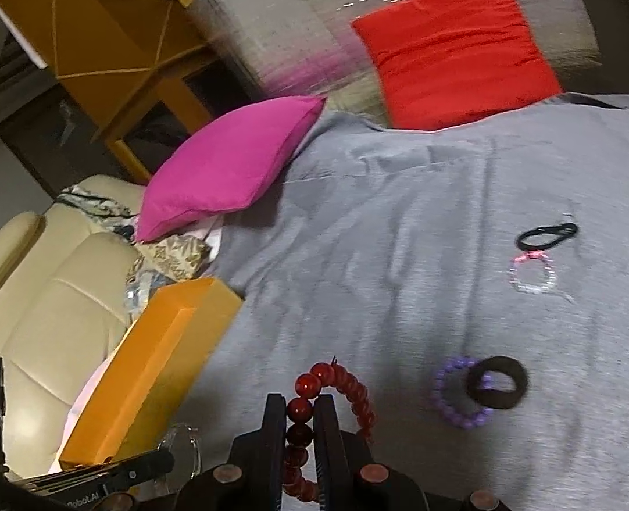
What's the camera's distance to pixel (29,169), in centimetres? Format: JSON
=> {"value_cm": 331.8}
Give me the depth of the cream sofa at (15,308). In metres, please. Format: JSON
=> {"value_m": 0.685}
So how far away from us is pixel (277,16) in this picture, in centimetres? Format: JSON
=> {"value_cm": 84.3}
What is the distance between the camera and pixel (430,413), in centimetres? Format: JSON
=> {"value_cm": 24.2}
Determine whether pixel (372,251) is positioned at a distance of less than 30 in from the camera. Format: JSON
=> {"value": true}
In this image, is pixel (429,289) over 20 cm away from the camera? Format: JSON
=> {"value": true}
